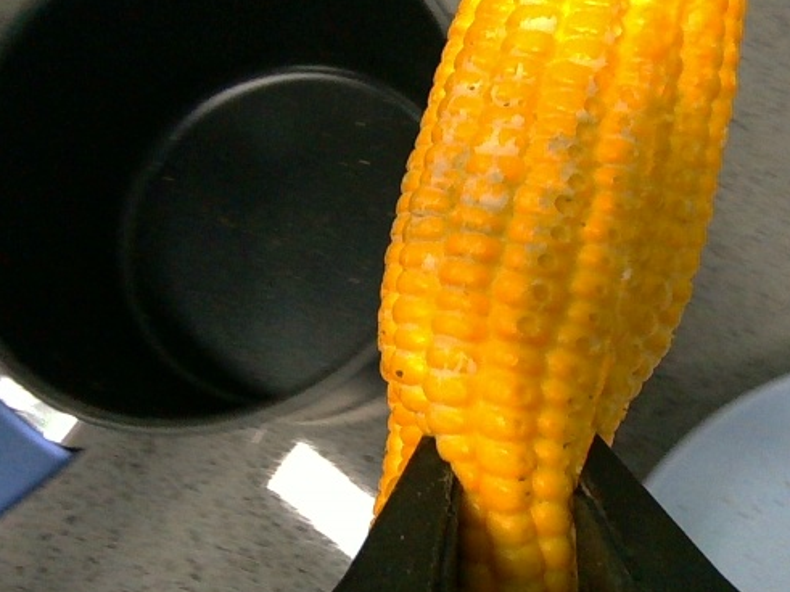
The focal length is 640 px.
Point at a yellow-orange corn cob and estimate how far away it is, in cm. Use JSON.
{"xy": [557, 201], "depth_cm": 8.1}
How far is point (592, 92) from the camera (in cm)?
8.2
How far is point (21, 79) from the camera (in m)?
0.212
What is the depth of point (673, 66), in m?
0.086
